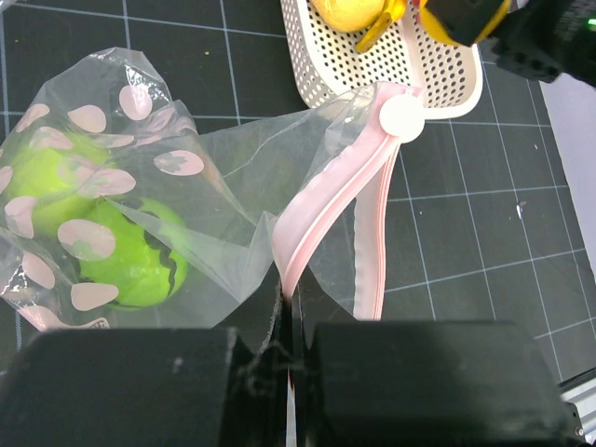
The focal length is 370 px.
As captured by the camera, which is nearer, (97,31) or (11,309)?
(11,309)

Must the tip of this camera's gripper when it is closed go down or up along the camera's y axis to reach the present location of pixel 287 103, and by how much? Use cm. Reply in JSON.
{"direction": "up", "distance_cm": 16.1}

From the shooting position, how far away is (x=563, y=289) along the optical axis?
0.561 metres

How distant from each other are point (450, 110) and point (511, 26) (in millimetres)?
155

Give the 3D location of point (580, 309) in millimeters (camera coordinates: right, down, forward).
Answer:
(443, 132, 568)

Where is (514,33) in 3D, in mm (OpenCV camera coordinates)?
(150, -134, 252)

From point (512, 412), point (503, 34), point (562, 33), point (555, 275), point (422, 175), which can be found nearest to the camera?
point (512, 412)

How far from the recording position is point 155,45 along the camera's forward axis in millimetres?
378

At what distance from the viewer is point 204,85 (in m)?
0.391

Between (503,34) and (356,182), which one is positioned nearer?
(356,182)

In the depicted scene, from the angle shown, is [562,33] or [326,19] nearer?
[562,33]

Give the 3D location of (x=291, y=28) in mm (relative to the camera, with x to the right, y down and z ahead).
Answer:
(-9, -219, 404)

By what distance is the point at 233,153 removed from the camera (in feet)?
1.234

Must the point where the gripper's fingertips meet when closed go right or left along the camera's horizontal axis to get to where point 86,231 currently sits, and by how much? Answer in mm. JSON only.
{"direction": "left", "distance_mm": 138}

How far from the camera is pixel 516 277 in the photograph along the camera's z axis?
52.3cm

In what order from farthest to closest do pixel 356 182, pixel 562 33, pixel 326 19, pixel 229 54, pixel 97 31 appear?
pixel 326 19
pixel 229 54
pixel 97 31
pixel 562 33
pixel 356 182

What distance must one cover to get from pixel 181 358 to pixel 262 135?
0.372 m

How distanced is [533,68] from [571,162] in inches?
17.81

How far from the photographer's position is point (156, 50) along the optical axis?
1.240 feet

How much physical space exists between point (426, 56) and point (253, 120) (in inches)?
10.66

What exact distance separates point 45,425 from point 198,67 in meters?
0.418

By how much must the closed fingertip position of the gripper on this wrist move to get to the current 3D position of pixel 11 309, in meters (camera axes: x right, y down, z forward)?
(-0.227, 0.049, 0.140)

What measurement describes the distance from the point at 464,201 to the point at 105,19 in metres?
0.483

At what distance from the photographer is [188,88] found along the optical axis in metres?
0.384

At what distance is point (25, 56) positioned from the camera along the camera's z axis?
0.328m

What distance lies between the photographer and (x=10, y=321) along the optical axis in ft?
0.942

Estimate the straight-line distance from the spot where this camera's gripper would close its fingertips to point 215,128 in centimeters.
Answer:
27.9
